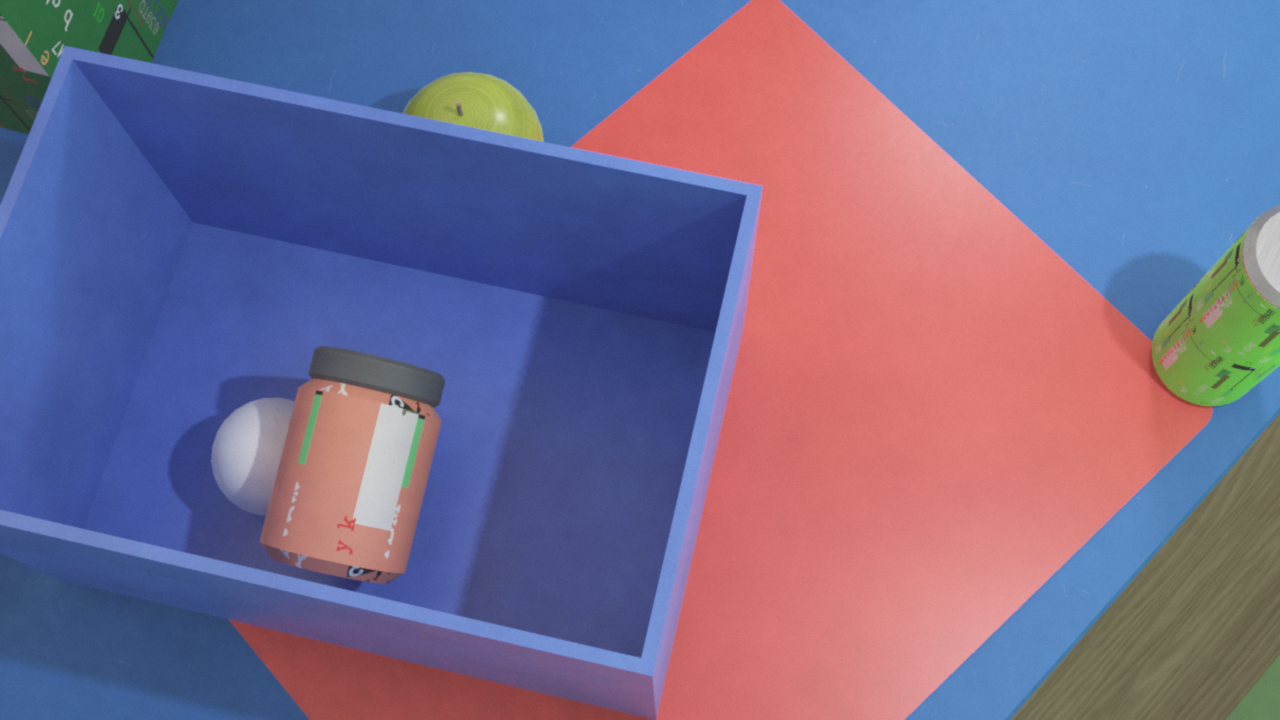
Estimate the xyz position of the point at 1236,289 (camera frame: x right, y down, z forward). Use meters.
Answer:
(0.257, -0.030, 0.638)

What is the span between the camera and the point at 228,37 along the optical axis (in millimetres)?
821

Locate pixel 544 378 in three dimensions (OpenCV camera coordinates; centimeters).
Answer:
(-4.8, 0.9, 74.9)

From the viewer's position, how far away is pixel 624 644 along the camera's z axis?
0.705m

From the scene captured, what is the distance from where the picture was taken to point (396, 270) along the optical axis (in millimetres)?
770

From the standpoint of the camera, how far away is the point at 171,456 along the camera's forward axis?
2.426 ft

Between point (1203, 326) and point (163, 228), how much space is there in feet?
1.657

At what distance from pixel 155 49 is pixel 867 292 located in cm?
41.1

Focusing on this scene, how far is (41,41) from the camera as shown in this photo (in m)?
0.704

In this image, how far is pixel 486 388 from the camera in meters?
0.748

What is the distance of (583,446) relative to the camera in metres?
0.737

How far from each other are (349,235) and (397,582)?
17.5 cm

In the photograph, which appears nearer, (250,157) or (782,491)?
(250,157)

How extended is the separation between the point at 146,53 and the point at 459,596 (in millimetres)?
348

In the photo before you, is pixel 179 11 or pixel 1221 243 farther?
pixel 179 11

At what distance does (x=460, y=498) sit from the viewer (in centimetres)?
73.0

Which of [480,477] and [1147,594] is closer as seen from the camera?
[480,477]
